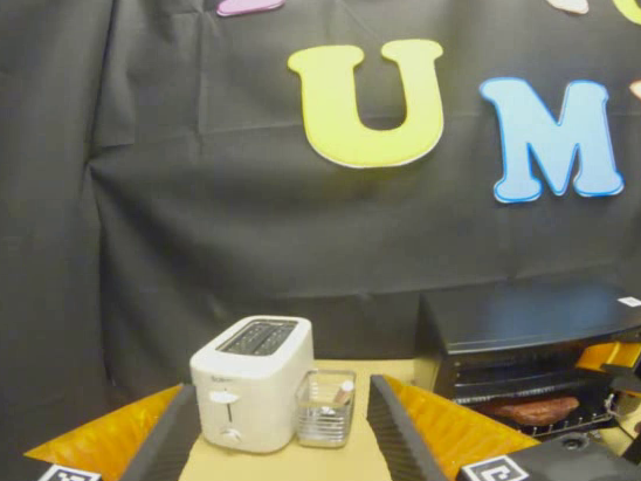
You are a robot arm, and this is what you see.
1. does the point at (329, 291) sit closer to the lens than the point at (110, 438) does
no
2. Which has the larger depth value, the point at (228, 252) or the point at (445, 475)? Reply in plain English.
The point at (228, 252) is farther.
3. Depth of the point at (88, 372) from the viewer? Reply in plain English.
69.2 centimetres from the camera.
4. What's the camera's distance to the point at (219, 329)? Reply in plain English.
I'd say 86.6 centimetres.
